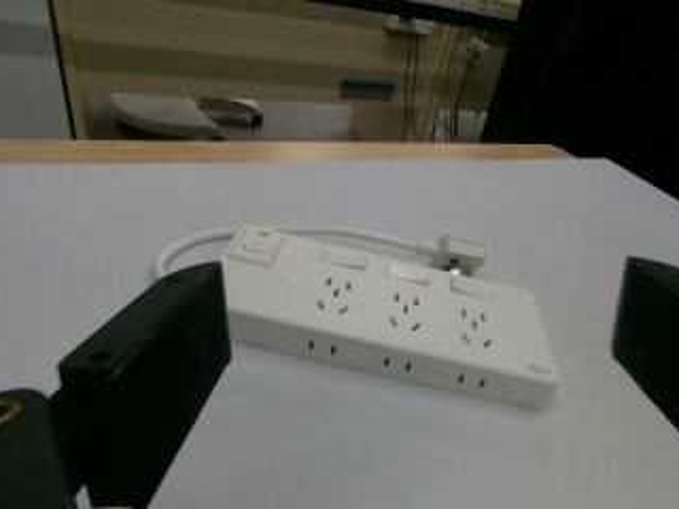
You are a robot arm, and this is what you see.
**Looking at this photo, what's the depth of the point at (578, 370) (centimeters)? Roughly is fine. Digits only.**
29

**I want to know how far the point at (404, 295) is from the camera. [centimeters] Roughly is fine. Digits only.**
29

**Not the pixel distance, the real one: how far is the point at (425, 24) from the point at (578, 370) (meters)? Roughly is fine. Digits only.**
1.55

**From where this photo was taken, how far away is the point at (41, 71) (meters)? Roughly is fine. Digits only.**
1.20

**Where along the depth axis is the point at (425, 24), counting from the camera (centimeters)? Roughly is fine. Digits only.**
156

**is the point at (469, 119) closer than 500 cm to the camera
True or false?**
true

